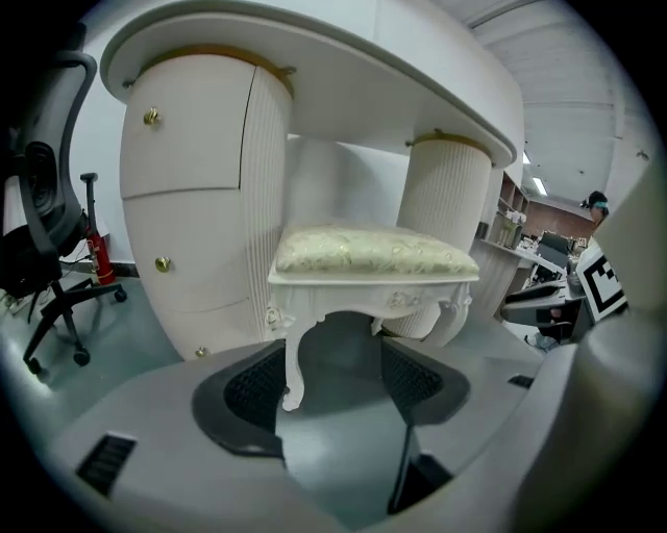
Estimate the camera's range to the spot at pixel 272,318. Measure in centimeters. 17.7 centimeters from the camera.
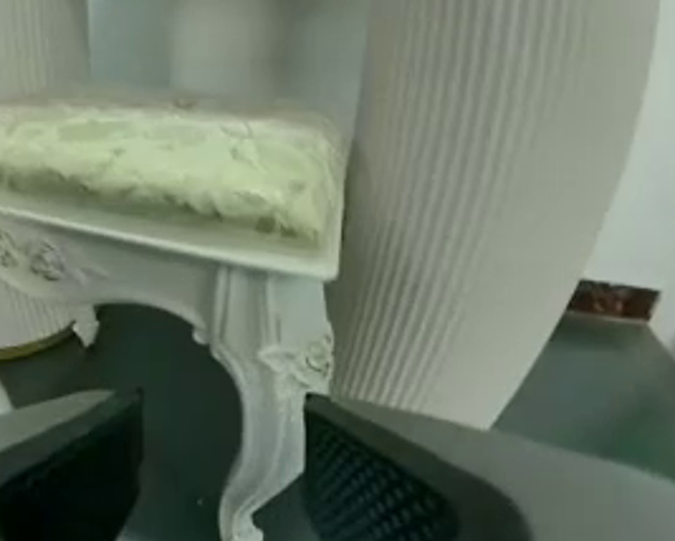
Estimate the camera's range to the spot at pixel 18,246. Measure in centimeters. 17.1 centimeters from the camera.
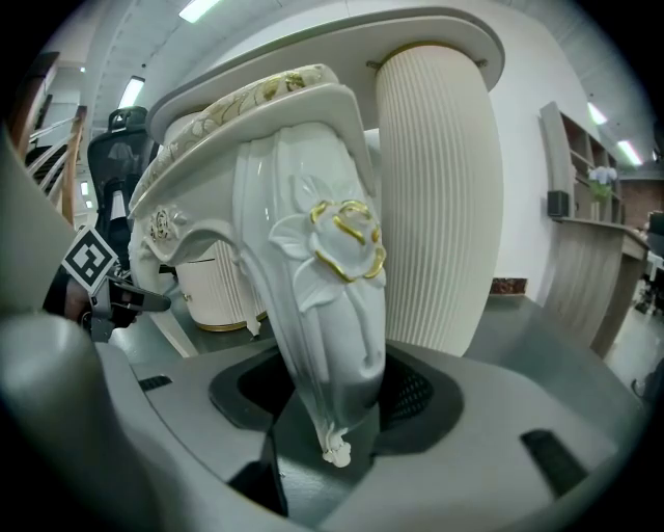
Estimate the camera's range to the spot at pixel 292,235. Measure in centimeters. 7.6 centimeters from the camera.
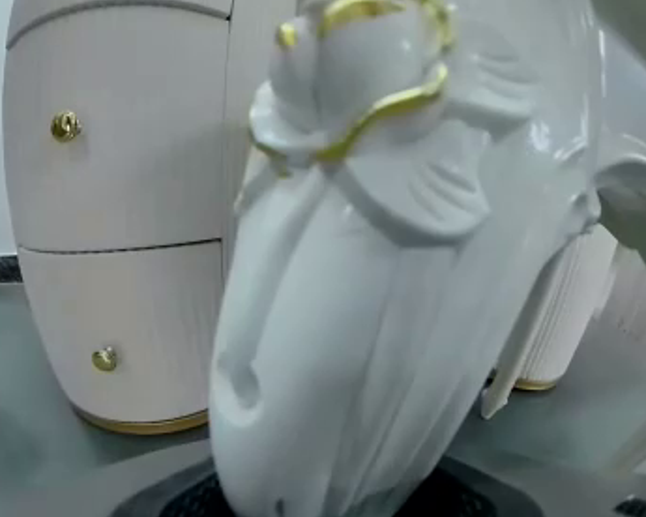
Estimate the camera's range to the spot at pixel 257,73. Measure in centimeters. 20.0 centimeters from the camera.
